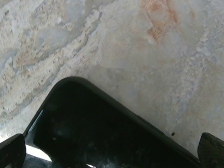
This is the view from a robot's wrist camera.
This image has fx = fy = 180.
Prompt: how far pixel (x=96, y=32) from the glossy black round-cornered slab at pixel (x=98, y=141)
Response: 6.4 cm.

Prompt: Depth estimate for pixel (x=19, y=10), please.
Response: 10.9 cm.

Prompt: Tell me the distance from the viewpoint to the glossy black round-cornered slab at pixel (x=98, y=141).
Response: 10.4 cm.

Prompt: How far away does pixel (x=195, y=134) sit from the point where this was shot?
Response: 10.6 cm.

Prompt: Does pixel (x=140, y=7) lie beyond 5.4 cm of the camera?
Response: Yes.

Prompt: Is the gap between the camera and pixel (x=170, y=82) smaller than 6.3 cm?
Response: No.

